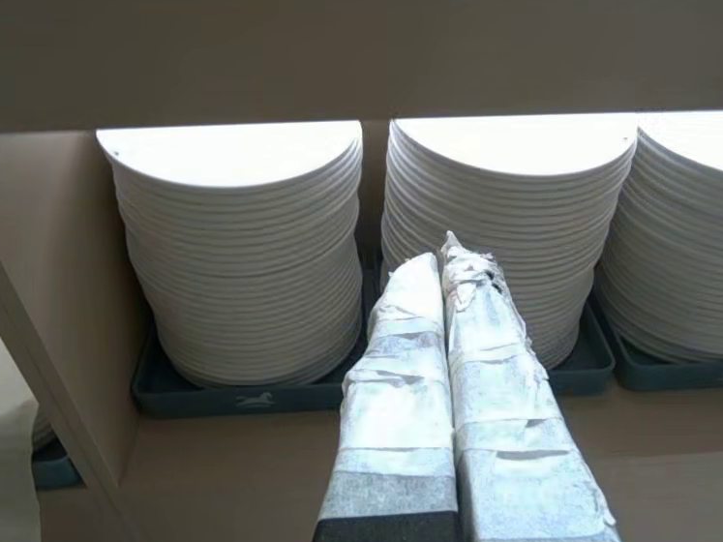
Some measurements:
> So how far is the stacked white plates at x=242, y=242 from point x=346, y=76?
around 23.7 cm
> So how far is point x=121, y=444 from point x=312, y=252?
around 27.6 cm
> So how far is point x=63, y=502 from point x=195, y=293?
around 25.6 cm
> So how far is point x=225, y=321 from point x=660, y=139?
around 44.7 cm
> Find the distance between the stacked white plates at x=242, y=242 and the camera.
around 55.2 cm
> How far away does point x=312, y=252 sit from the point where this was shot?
around 59.0 cm
